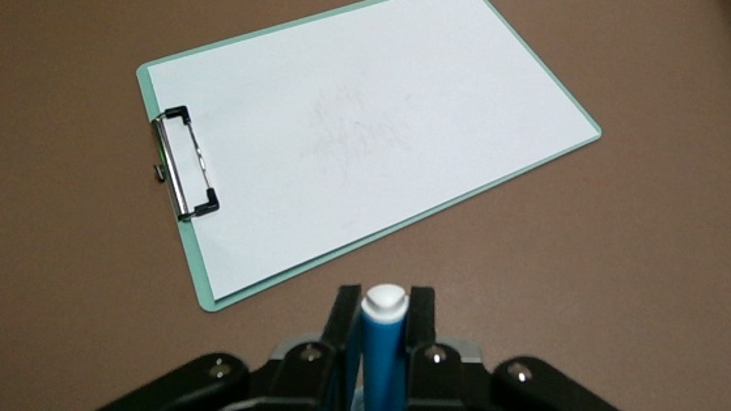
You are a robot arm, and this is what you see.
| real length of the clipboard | 12.1in |
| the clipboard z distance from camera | 14.9in |
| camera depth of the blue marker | 5.4in |
